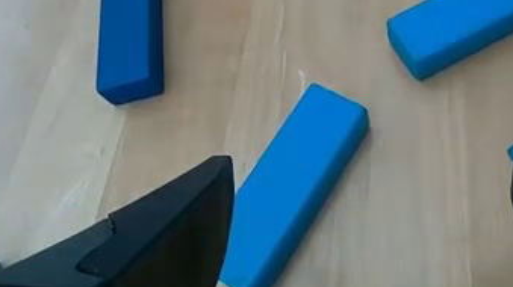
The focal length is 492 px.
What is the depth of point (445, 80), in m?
0.191
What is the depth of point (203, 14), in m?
0.229
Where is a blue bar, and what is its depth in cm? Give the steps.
Position in the image: (300, 189)
Edge pixels: (226, 285), (342, 97)
Apparent size = sqrt((342 - 226)^2 + (285 - 97)^2) = 221 px
Real size ≈ 7.5 cm
Distance from the camera = focal length * real size / apparent size = 492 * 7.5 / 221 = 16.7 cm
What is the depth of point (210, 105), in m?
0.205
